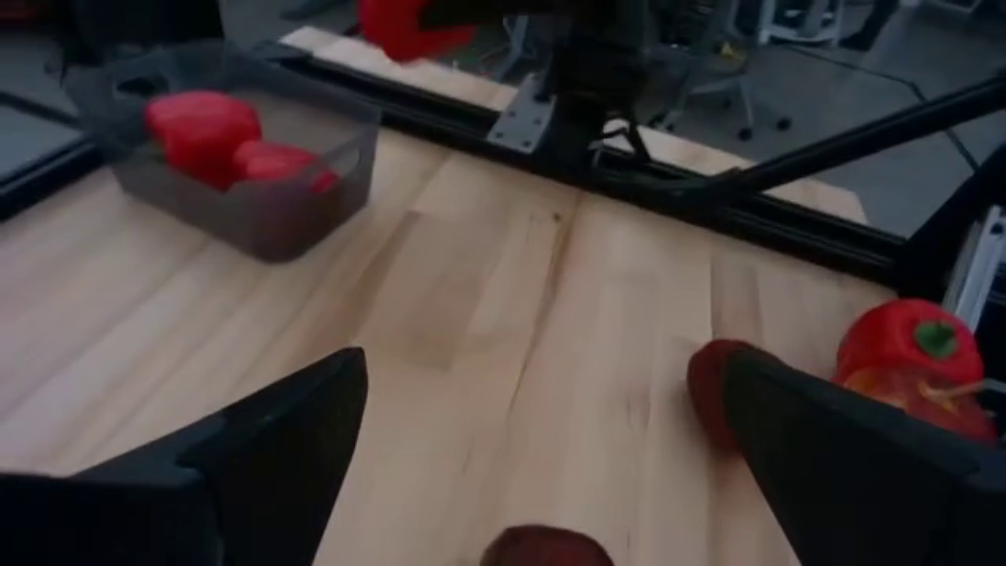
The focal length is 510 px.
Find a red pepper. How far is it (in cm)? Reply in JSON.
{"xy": [200, 123], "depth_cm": 36.8}
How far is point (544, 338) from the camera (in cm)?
37.9
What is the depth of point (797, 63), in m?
3.448
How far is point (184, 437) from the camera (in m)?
0.067
